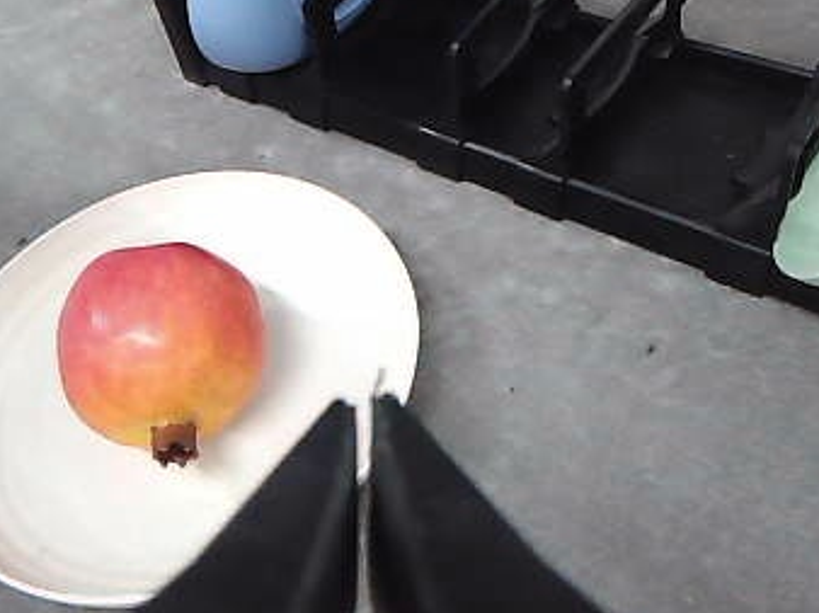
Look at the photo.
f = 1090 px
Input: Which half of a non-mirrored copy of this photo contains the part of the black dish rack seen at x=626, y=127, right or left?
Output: Right.
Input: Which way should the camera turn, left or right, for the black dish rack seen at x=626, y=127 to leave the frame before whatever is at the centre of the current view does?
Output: Left.
